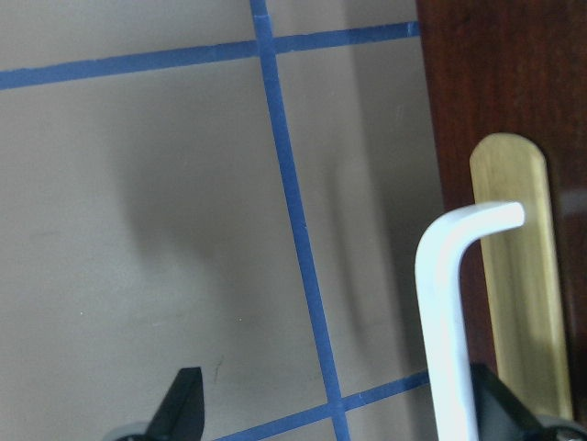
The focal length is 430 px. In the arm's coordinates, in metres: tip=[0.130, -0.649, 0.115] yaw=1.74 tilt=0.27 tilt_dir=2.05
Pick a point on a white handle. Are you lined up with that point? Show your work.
White handle: at (455, 230)
Spot straight below the gripper: (270, 306)
Gap right in the image ≈ 0.030 m
Gap up in the image ≈ 0.055 m
Image right, in the arm's axes = (cos(yaw), sin(yaw)) = (cos(1.74), sin(1.74)) = (-0.168, 0.986)
Image up, in the arm's axes = (-sin(yaw), cos(yaw)) = (-0.986, -0.168)
Move = gap right * image right + gap up * image up = 0.030 * (-0.168, 0.986) + 0.055 * (-0.986, -0.168) = (-0.059, 0.020) m
Target = tip + move = (0.130, -0.649) + (-0.059, 0.020) = (0.071, -0.629) m
Length of the move = sqrt((-0.059)^2 + 0.020^2) = 0.062 m
Lined up (within 0.02 m)? 0.062 >= 0.02, so no
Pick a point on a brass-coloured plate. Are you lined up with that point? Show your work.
Brass-coloured plate: at (508, 165)
Spot straight below the gripper: (270, 306)
Gap right in the image ≈ 0.050 m
Gap up in the image ≈ 0.075 m
Image right, in the arm's axes = (cos(yaw), sin(yaw)) = (cos(1.74), sin(1.74)) = (-0.168, 0.986)
Image up, in the arm's axes = (-sin(yaw), cos(yaw)) = (-0.986, -0.168)
Move = gap right * image right + gap up * image up = 0.050 * (-0.168, 0.986) + 0.075 * (-0.986, -0.168) = (-0.082, 0.037) m
Target = tip + move = (0.130, -0.649) + (-0.082, 0.037) = (0.048, -0.612) m
Length of the move = sqrt((-0.082)^2 + 0.037^2) = 0.090 m
Lined up (within 0.02 m)? 0.090 >= 0.02, so no
